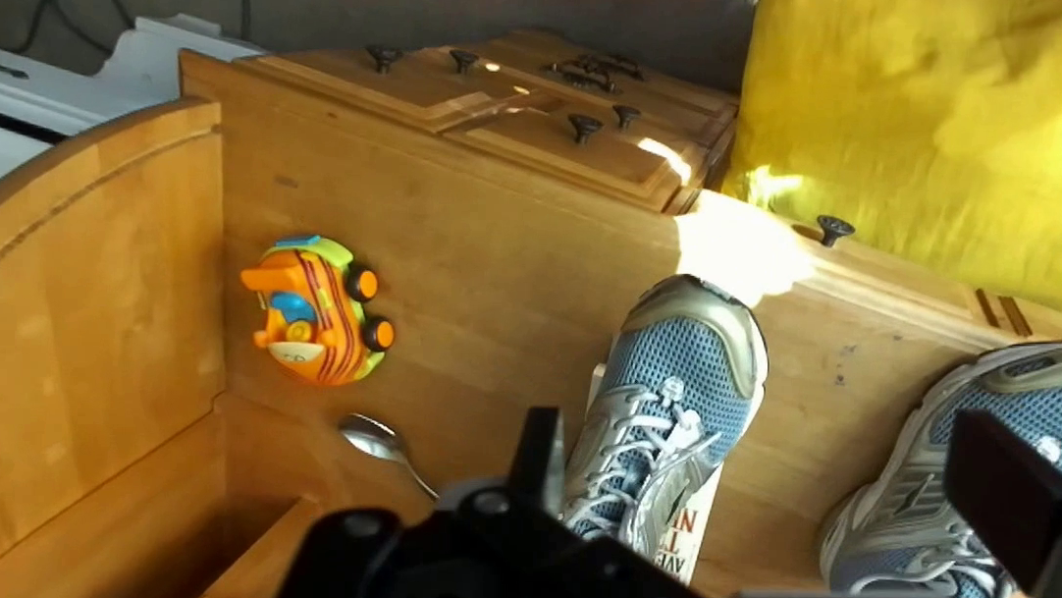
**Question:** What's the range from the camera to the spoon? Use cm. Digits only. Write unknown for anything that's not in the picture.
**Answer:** 63.2

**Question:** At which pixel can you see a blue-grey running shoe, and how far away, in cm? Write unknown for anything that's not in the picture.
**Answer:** (x=670, y=393), 43.6 cm

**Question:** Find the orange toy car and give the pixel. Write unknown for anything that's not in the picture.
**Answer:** (x=322, y=314)

